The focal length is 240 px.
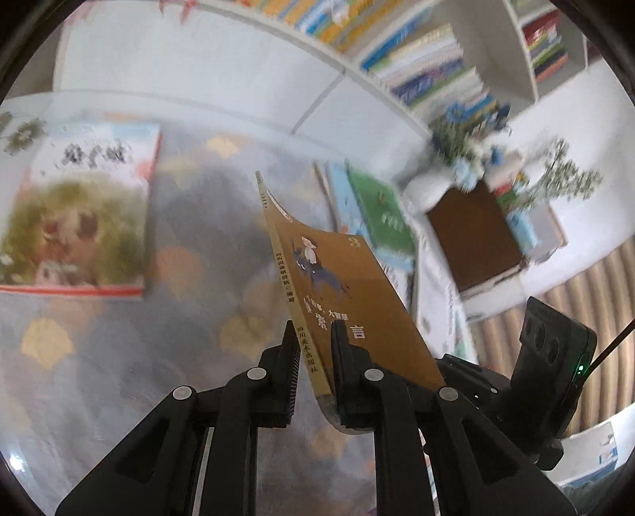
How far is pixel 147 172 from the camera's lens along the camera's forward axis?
0.684 ft

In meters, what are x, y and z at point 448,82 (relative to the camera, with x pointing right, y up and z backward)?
(0.308, 0.422, -0.385)

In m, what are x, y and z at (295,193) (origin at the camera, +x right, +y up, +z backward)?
(-0.029, 0.104, -0.348)

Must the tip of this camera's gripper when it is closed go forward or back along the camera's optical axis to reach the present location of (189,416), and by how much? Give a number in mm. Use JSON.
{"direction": "back", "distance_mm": 72}

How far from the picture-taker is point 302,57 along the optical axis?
0.282 m

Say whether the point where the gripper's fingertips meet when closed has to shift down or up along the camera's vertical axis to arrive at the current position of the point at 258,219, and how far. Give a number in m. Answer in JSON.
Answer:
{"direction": "up", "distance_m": 0.088}

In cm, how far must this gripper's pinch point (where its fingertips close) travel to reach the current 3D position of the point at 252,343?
10.5

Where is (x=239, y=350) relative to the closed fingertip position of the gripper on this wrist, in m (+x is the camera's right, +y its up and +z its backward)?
(-0.067, -0.041, -0.069)

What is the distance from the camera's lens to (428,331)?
1.266ft

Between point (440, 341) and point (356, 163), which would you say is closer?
point (440, 341)

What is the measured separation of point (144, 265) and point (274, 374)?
0.539 ft

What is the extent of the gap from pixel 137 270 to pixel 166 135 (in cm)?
19.6

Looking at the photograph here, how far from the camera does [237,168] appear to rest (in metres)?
0.297

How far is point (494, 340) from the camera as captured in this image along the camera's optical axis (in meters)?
1.388

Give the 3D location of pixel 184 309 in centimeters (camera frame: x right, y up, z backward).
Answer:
(-11.1, -3.8, -18.4)

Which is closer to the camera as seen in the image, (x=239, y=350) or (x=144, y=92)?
(x=239, y=350)

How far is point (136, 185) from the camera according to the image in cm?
19.4

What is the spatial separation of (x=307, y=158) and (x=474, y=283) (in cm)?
56.7

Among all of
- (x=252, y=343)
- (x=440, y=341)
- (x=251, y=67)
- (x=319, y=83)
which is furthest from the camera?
(x=440, y=341)

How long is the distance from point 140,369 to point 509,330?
198.7cm

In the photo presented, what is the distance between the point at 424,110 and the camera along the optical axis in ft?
1.521

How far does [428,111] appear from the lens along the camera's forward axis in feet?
1.532

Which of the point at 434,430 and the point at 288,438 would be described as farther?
the point at 288,438

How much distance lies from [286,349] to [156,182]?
9.09 inches

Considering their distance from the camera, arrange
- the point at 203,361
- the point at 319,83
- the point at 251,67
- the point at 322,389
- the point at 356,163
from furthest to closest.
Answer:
1. the point at 356,163
2. the point at 319,83
3. the point at 251,67
4. the point at 203,361
5. the point at 322,389

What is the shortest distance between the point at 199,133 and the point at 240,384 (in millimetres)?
338

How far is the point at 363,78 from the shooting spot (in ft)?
1.121
